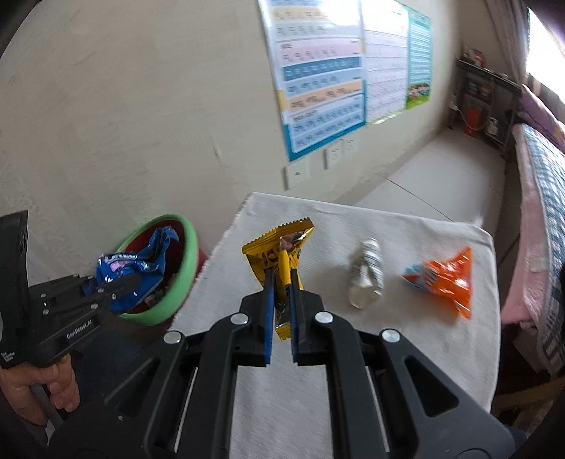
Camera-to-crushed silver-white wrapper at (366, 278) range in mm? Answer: 266 mm
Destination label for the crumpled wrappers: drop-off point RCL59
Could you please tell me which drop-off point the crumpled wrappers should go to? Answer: The crumpled wrappers should go to drop-off point RCL59.
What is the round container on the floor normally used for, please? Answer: Holding rubbish
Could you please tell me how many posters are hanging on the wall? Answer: There are three posters on the wall.
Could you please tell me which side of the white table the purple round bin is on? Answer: The round bin is actually green on the outside, not purple, and it is to the left of the white table.
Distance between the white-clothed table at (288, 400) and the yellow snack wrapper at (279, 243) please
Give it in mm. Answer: 226 mm
